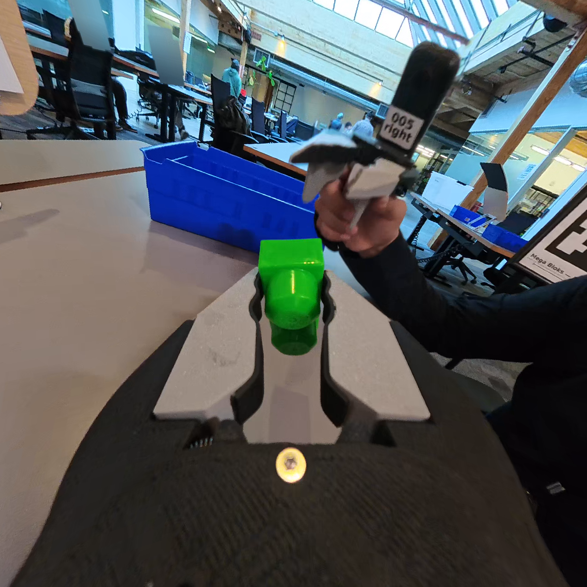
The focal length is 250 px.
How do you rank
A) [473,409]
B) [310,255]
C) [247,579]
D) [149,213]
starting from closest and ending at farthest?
1. [247,579]
2. [473,409]
3. [310,255]
4. [149,213]

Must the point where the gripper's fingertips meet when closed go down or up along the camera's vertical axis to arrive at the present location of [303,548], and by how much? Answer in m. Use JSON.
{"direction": "down", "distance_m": 0.056}

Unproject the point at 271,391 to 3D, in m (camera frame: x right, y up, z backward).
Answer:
(-0.021, -0.091, -0.228)

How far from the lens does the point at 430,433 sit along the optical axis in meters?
0.059

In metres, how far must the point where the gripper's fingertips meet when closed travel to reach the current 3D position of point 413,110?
0.224

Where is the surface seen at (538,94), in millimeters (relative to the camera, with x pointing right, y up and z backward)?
(3082, 2501, -3102)

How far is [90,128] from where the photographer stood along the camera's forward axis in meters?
2.867

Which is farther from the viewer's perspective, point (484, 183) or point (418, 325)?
point (484, 183)

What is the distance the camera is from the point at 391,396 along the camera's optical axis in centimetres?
6.7

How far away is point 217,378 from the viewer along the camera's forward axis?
72 mm

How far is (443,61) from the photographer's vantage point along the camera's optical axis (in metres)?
0.209

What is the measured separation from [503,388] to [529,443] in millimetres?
1893

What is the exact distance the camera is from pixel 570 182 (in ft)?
13.571

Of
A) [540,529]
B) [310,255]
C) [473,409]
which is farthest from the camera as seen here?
[540,529]

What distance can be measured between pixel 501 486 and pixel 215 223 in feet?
1.331

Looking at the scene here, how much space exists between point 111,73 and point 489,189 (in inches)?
148.18

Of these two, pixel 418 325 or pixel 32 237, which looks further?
pixel 418 325

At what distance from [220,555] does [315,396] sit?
0.697 feet

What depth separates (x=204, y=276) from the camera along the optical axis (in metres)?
0.330

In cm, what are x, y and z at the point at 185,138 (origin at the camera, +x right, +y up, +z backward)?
(-188.3, 269.0, -427.8)

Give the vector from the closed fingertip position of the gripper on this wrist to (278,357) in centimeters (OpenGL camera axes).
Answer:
(-1.5, -8.3, -11.2)

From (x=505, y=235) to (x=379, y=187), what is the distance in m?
2.192

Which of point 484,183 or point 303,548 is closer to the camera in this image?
point 303,548

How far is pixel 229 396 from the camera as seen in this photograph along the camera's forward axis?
67 millimetres

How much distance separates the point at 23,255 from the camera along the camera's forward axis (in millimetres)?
256

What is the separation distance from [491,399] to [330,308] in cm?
68.5

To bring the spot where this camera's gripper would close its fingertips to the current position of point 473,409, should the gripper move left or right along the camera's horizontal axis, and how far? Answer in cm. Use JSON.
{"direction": "right", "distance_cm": 4.7}
